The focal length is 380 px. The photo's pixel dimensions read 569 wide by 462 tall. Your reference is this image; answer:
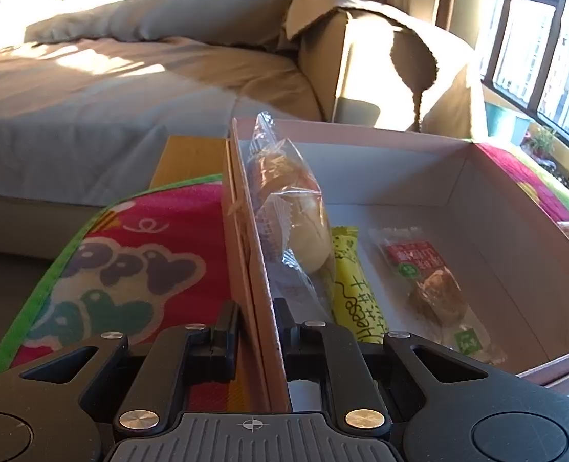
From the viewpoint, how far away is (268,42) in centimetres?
106.2

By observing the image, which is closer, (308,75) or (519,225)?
(519,225)

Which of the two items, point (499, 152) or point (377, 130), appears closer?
point (377, 130)

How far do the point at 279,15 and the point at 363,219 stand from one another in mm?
980

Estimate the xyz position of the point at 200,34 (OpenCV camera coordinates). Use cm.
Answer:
(-24.5, -59.8, 103.3)

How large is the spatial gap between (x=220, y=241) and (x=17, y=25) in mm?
1295

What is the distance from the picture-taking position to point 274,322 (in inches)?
4.14

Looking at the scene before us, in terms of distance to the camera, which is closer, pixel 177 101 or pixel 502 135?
pixel 177 101

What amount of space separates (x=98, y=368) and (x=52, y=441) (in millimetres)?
23

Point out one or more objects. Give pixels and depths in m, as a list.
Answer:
- pink cardboard box (521, 237): 0.221 m
- red-labelled pastry packet (430, 282): 0.229 m
- yellow snack bar (357, 288): 0.204 m
- wrapped bun (290, 215): 0.171 m
- sofa (71, 93): 0.625 m

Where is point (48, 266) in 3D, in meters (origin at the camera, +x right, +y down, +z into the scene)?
(-0.565, 0.090, 0.795)

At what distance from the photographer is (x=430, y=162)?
0.283 meters

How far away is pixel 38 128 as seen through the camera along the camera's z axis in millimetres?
576

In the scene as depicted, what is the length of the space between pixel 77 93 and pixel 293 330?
2.371 ft

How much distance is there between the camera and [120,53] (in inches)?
32.85

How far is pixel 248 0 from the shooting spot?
995 mm

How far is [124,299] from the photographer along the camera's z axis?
189 millimetres

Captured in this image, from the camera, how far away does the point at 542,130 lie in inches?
81.68
